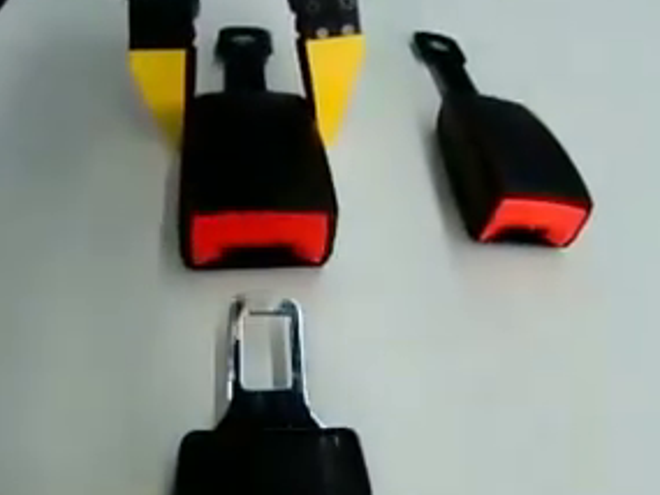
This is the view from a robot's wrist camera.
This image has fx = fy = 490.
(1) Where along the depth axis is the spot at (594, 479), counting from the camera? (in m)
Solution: 0.141
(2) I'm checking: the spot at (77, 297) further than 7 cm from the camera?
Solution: Yes.
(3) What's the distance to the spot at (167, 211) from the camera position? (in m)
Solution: 0.176
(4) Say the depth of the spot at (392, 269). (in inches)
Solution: 6.9
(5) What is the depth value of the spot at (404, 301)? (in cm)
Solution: 16.9
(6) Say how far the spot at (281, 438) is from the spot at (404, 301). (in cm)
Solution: 7.0
